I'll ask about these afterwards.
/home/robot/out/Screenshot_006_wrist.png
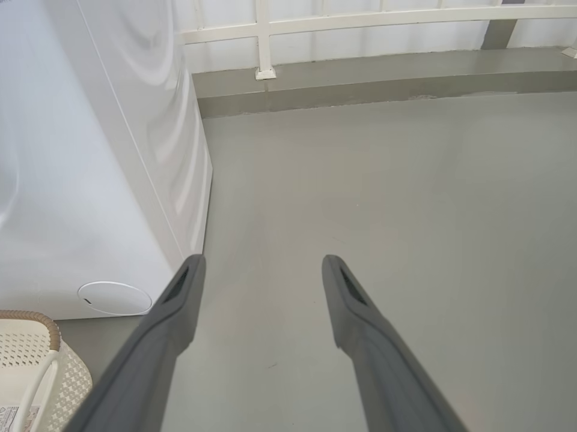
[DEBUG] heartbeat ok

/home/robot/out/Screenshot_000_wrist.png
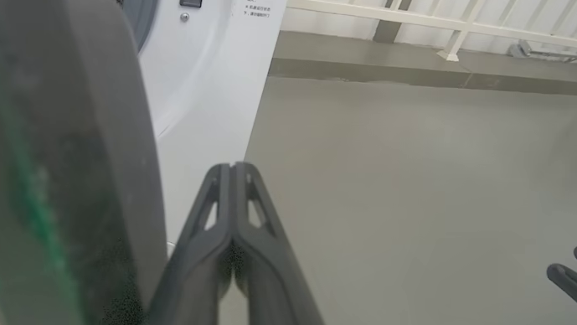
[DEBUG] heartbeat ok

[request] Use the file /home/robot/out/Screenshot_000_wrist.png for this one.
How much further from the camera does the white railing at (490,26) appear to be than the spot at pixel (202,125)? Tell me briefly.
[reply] 116.7 centimetres behind.
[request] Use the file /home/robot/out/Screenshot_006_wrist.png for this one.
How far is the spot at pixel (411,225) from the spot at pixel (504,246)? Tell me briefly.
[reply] I get 14.9 centimetres.
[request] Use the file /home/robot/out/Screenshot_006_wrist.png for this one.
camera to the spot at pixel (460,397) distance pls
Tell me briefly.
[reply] It's roughly 38.6 centimetres from the lens.
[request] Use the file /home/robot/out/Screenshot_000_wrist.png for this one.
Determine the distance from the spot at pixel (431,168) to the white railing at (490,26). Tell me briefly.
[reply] Roughly 84.0 centimetres in a straight line.
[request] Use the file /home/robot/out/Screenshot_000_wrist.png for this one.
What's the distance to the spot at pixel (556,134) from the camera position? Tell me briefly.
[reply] It's roughly 146.7 centimetres from the lens.
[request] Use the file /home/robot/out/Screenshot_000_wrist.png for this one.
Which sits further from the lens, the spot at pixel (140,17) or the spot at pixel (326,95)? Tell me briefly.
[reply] Looks like the spot at pixel (326,95).
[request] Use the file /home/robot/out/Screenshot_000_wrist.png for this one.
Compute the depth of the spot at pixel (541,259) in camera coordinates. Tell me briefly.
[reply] 93.1 centimetres from the camera.
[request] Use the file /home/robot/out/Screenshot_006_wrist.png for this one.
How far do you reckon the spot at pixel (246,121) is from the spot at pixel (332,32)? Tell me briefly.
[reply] They're about 44.0 centimetres apart.
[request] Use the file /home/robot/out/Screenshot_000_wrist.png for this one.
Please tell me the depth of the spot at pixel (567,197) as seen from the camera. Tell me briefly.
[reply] Approximately 115.6 centimetres.
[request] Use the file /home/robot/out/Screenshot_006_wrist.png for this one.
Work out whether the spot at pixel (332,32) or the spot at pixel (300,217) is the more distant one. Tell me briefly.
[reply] The spot at pixel (332,32) is the more distant one.
